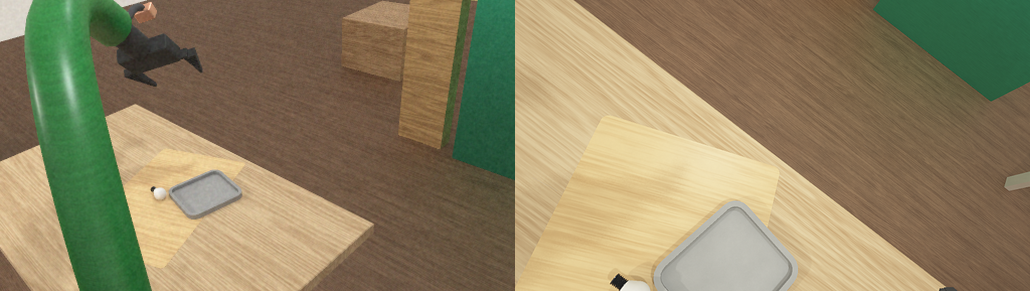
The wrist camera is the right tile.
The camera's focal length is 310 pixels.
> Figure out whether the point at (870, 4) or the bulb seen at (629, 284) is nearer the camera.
bulb seen at (629, 284)
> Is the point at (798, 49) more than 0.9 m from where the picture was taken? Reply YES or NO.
YES
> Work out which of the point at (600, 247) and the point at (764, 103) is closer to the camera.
point at (600, 247)
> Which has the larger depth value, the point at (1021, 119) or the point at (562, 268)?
point at (1021, 119)
